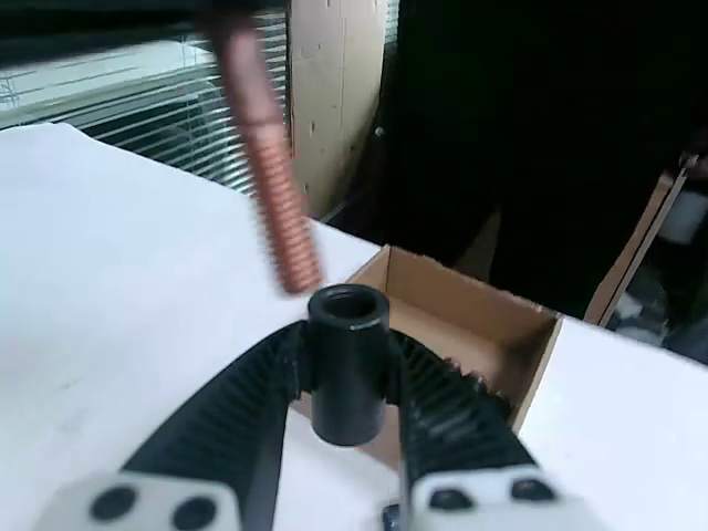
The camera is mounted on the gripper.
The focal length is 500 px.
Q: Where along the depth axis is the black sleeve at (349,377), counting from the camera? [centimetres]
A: 12.7cm
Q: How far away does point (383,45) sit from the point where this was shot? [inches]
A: 51.5in
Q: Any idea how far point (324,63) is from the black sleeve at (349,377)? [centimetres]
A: 110.2cm
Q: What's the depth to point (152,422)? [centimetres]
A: 31.6cm
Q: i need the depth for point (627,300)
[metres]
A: 1.540m
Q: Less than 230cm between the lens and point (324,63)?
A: yes
